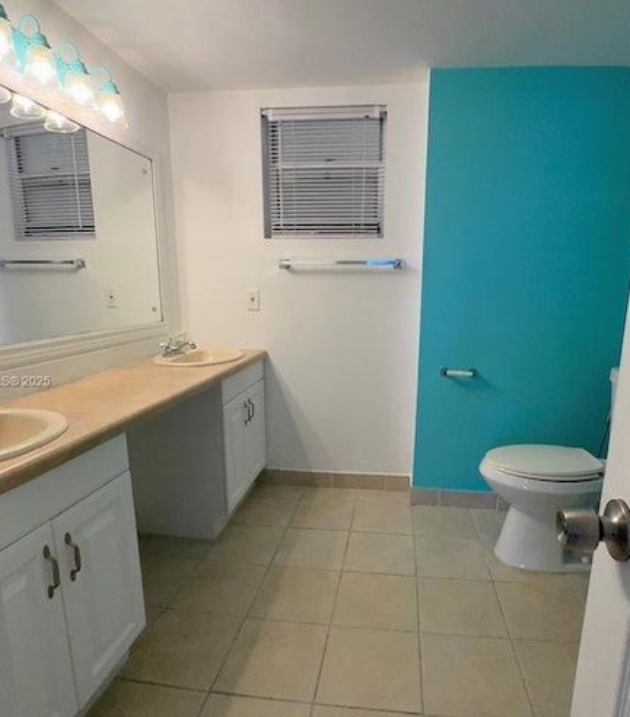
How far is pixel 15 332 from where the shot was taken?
158 cm

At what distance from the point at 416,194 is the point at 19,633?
2.32 metres

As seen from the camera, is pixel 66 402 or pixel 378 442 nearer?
pixel 66 402

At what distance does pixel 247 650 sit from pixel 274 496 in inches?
44.9

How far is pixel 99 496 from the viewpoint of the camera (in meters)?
1.16

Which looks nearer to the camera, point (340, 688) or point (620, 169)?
point (340, 688)

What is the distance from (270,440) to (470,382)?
122 cm

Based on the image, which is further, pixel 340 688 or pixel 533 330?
pixel 533 330

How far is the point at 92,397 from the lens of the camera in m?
1.54

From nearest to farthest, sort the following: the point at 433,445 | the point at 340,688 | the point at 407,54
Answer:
the point at 340,688 → the point at 407,54 → the point at 433,445

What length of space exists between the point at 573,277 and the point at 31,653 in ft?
8.00

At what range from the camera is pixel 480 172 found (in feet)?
6.96

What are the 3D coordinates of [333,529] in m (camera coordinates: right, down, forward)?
(0.10, 0.88, 2.18)

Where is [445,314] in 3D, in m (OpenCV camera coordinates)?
(0.67, -0.21, 2.23)

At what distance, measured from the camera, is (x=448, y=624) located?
59.8 inches

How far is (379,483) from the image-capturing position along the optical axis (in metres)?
2.59

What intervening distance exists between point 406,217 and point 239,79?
1.07m

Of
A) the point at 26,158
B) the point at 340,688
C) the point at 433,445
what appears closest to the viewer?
the point at 340,688

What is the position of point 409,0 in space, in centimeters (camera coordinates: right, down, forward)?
(34, -127, 163)

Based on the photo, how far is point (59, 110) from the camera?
5.76 ft

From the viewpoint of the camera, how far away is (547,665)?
1.33 metres

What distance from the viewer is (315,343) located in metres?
2.53

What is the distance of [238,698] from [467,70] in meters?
2.63
